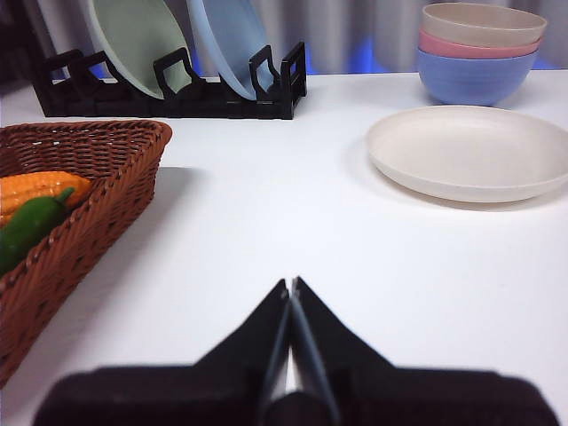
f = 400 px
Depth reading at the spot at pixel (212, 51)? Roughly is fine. 49 cm.
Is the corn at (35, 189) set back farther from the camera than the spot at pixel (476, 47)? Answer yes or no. No.
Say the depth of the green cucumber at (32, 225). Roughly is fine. 28 cm.
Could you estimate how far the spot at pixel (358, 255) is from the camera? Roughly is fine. 31 cm.
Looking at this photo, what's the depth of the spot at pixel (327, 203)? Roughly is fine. 37 cm.
